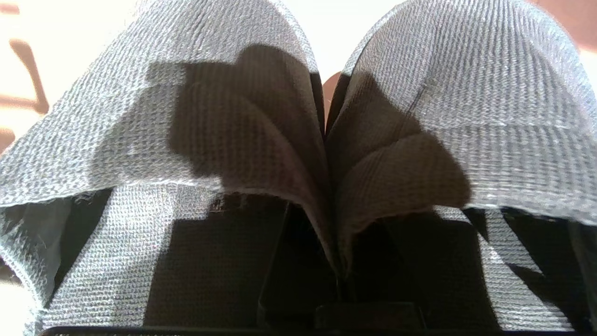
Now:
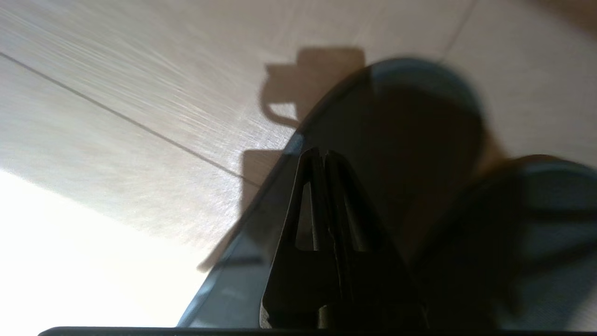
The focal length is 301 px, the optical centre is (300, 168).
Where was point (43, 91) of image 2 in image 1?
out of view
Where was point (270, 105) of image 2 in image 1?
out of view
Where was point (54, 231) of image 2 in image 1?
out of view
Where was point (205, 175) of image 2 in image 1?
out of view
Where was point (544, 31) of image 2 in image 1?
out of view
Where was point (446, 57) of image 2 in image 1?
out of view
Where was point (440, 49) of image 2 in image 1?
out of view
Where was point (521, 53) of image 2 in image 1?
out of view
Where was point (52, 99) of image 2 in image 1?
out of view
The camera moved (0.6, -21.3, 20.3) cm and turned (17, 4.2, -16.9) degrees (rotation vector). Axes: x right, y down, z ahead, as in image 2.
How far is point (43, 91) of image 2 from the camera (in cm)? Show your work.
Same point in image 1: out of view, so can't triangulate
Depth ≈ 18.9 cm
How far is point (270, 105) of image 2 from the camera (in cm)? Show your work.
Same point in image 1: out of view, so can't triangulate
Depth ≈ 19.1 cm
